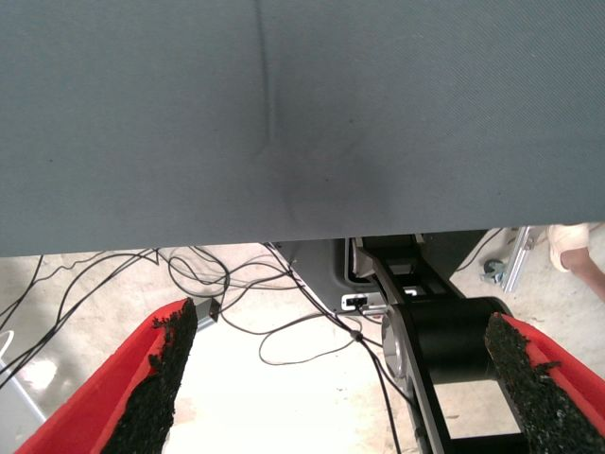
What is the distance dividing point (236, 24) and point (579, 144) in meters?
0.212

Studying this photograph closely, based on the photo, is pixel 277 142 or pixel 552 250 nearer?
pixel 277 142

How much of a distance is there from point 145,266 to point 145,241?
1.148 metres

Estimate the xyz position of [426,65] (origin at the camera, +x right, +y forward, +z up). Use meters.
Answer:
(0.063, 0.194, 0.088)

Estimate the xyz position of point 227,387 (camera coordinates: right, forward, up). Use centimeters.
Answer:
(-37.6, 168.9, -72.2)

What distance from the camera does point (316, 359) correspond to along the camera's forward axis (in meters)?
1.616

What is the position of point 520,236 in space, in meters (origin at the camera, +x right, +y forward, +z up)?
(0.714, 1.232, -0.020)

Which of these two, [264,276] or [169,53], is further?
[264,276]

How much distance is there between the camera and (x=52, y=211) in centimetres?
22.6

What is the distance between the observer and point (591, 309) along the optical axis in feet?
5.030

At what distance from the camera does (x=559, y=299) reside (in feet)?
4.892

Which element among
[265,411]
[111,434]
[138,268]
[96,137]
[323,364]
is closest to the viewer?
[111,434]

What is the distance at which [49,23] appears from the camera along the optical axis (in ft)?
0.568

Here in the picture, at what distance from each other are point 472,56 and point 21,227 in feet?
0.938

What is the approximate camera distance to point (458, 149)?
221 mm

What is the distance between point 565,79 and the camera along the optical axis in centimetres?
20.2

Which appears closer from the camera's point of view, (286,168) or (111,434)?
(111,434)

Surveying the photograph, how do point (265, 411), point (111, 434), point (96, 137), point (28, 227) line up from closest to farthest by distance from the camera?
point (111, 434) → point (96, 137) → point (28, 227) → point (265, 411)

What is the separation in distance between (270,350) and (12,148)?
1.474 meters

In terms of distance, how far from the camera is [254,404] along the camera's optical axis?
176.6 cm

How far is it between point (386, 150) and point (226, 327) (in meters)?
1.396

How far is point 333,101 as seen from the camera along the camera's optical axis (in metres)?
0.201

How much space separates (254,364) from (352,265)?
0.899m
